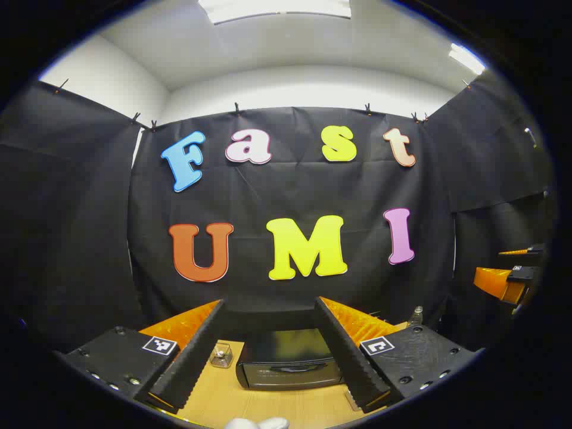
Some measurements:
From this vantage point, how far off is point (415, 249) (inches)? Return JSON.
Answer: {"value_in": 31.4}
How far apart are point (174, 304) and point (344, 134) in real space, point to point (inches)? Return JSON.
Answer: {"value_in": 51.7}
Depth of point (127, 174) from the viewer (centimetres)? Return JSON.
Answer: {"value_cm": 72.5}
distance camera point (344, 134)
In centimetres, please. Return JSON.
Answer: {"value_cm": 92.7}
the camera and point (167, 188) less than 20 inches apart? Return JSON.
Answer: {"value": false}
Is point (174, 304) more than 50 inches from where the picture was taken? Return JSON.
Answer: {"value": false}
